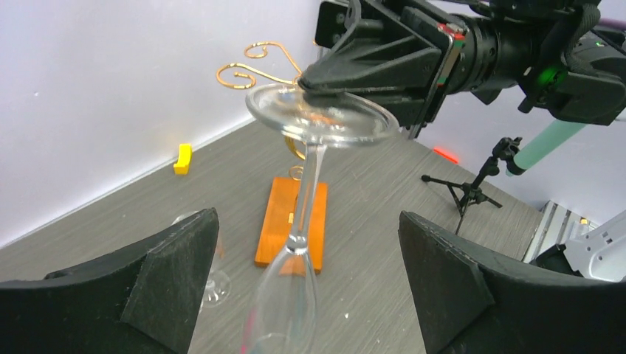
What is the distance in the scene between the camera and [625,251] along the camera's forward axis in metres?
0.406

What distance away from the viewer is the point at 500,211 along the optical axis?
73.5cm

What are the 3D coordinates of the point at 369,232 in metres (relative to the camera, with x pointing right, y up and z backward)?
(0.117, -0.113, -0.657)

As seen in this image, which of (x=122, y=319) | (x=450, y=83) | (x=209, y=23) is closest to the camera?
(x=122, y=319)

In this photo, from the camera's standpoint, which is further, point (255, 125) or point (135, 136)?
point (255, 125)

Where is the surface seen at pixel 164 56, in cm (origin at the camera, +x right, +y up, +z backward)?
(-29.2, 23.9, -62.2)

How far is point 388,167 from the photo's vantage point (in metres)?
0.803

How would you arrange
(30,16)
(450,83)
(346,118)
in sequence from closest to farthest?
(346,118), (450,83), (30,16)

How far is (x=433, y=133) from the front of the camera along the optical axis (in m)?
0.868

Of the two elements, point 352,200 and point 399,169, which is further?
point 399,169

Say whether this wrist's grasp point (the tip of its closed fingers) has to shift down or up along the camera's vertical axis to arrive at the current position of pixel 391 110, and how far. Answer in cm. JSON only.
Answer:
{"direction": "up", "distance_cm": 6.0}

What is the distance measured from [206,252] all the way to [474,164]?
0.841m

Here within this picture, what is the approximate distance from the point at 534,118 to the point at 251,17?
0.673m

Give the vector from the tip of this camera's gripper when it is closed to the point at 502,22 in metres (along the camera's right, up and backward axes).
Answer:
(0.144, 0.134, -0.085)

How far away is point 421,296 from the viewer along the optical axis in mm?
118

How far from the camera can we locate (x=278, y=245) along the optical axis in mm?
592

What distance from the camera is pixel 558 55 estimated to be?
23.3 centimetres

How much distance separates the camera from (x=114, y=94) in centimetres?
58.5

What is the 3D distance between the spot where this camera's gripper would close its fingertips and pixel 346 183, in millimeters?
606

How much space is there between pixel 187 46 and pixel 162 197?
0.316 meters

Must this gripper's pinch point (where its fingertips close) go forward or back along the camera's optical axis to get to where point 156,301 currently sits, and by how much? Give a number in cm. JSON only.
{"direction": "back", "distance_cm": 5.8}

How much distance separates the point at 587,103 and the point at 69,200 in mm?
796

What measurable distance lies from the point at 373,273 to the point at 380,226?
11.0 cm

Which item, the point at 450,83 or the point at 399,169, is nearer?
the point at 450,83

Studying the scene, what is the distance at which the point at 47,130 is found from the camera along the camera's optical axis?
1.746ft

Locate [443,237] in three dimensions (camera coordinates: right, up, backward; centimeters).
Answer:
(4.3, -2.0, -10.5)

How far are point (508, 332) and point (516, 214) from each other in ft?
2.598
